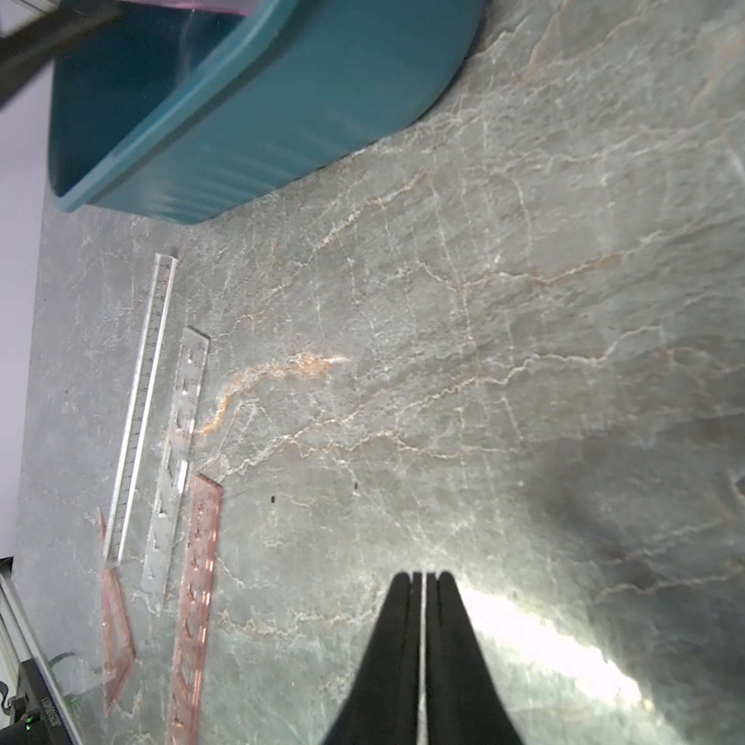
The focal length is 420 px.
Question: If this image were displayed normally, would the stencil ruler seen at (164, 262) show up on the right or left half?
A. left B. right
Answer: A. left

Question: Printing this photo line by line beginning at the top, would the stencil ruler seen at (164, 262) start printing later than the brown ruler seen at (205, 490)?
A. no B. yes
Answer: A. no

Question: Were the brown ruler seen at (205, 490) dragged directly toward the gripper, would it drift left or right in this view?
A. right B. left
Answer: A. right

